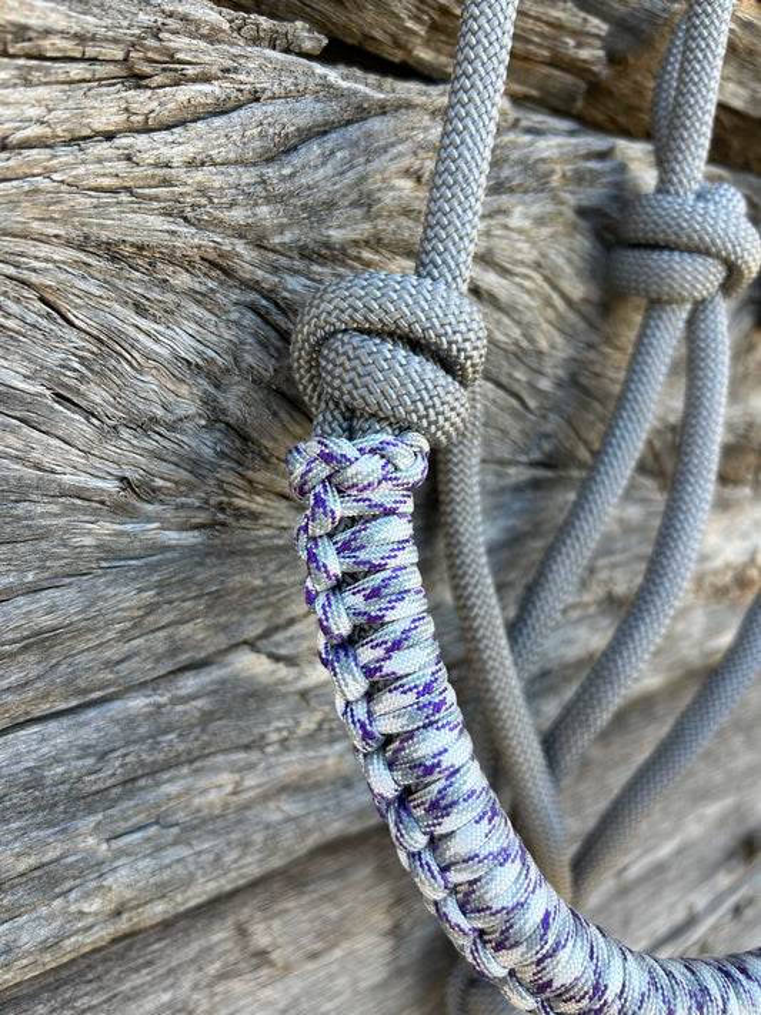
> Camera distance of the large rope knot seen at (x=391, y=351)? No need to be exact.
21 cm
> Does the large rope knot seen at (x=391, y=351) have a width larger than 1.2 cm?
yes
